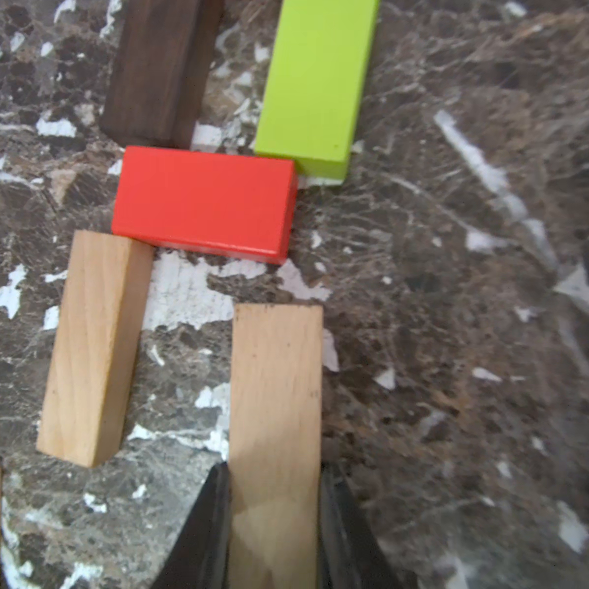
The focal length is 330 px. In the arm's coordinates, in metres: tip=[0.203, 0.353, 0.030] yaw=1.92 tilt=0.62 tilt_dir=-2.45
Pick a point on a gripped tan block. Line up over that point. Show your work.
Gripped tan block: at (276, 387)
Going straight down, the gripper lands at: (273, 483)
Gap right in the picture ~ 0.002 m
Gap up in the picture ~ 0.027 m
Picture right, in the arm's axes = (cos(yaw), sin(yaw)) = (cos(1.92), sin(1.92)) = (-0.342, 0.940)
Picture up, in the arm's axes = (-sin(yaw), cos(yaw)) = (-0.940, -0.342)
Move = gap right * picture right + gap up * picture up = 0.002 * (-0.342, 0.940) + 0.027 * (-0.940, -0.342) = (-0.026, -0.007) m
Target = tip + move = (0.203, 0.353) + (-0.026, -0.007) = (0.177, 0.346) m
Length of the move = sqrt((-0.026)**2 + (-0.007)**2) = 0.027 m
Lined up already (within 0.02 m)? 0.027 >= 0.02, so no
